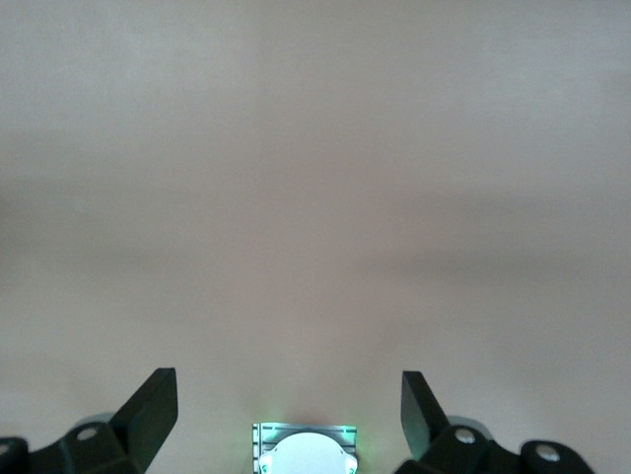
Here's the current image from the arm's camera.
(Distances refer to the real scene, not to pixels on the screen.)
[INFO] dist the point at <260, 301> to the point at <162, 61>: 37.7 cm
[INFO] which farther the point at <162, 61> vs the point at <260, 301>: the point at <260, 301>
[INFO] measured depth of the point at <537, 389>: 68.0 cm
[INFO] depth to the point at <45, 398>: 68.9 cm
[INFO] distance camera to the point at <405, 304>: 62.4 cm
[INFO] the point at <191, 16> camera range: 48.7 cm
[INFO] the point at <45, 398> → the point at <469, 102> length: 86.8 cm
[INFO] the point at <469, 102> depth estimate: 52.0 cm
